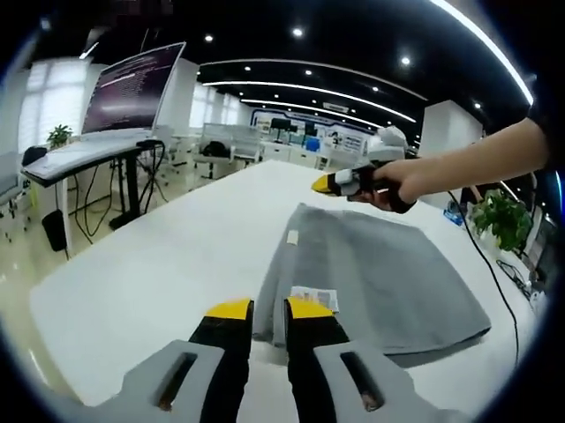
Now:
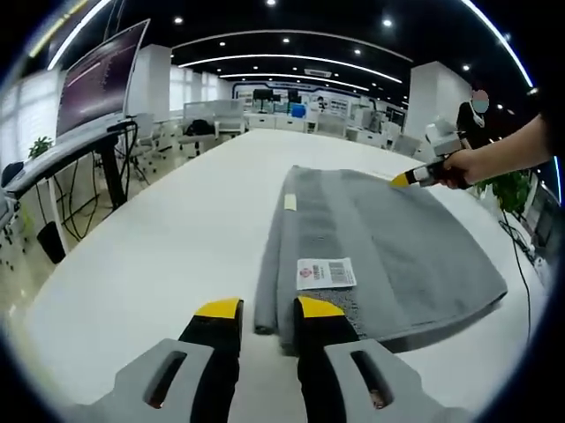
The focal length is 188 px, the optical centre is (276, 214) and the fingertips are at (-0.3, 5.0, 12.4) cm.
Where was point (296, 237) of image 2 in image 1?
[293, 268]
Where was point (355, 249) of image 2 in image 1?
[343, 283]
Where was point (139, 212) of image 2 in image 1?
[156, 226]
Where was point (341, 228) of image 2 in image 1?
[334, 263]
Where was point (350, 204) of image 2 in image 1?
[345, 241]
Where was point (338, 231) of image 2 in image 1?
[331, 266]
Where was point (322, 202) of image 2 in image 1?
[321, 239]
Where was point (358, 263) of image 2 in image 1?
[343, 294]
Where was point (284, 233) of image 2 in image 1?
[284, 264]
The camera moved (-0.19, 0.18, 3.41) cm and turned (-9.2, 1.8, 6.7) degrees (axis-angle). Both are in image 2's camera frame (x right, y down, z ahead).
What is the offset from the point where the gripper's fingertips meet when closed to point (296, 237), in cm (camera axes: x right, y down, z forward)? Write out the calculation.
Match in image 1: (293, 268)
Lens distortion: small
Without the rotation = (293, 268) rotated by (9.2, -1.8, -6.7) degrees = (291, 235)
Disparity in x = 291 - 296 = -5 px, too small to triangulate
Depth by eye ≈ 18.5 cm
Right of the camera = (x - centre x) * depth / focal length = (296 - 276) * 18.5 / 188 = 2.0 cm
Down from the camera = (y - centre y) * depth / focal length = (237 - 214) * 18.5 / 188 = 2.3 cm
From the fingertips = (right, down, depth) - fingertips = (2.0, 2.3, 18.5) - (-0.3, 5.0, 12.4) = (2.3, -2.7, 6.1) cm
Would the fingertips close on that exact spot? no
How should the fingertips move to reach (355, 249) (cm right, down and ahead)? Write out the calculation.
Match in image 1: (343, 283)
Lens distortion: too large to triangulate
Depth by eye ≈ 17.5 cm
Right of the camera ≈ 7.9 cm
Down from the camera ≈ 3.6 cm
From the fingertips = (right, down, depth) - fingertips = (7.9, 3.6, 17.5) - (-0.3, 5.0, 12.4) = (8.2, -1.4, 5.1) cm
Would the fingertips close on that exact spot? no
